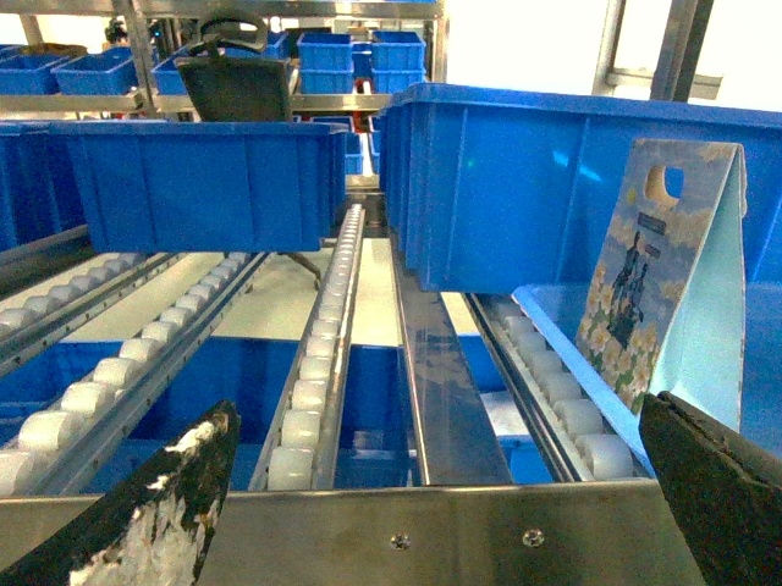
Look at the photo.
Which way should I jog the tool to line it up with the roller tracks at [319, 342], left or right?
left

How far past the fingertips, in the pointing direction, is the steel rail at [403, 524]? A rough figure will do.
0.05 meters

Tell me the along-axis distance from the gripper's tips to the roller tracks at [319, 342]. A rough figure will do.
0.26 meters

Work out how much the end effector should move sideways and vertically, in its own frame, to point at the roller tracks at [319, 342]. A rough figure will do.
left by 0.08 meters, down by 0.16 meters

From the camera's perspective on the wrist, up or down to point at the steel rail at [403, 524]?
down

